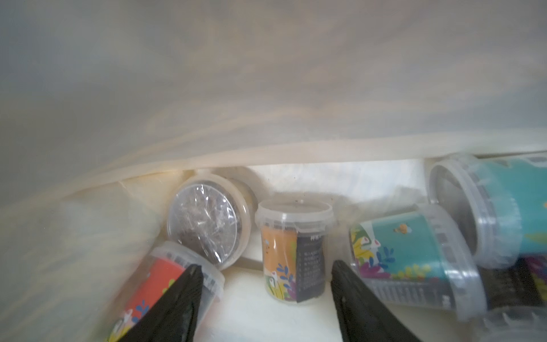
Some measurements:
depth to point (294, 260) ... 5.9 inches
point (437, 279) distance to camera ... 4.6 inches
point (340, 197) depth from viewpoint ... 7.1 inches
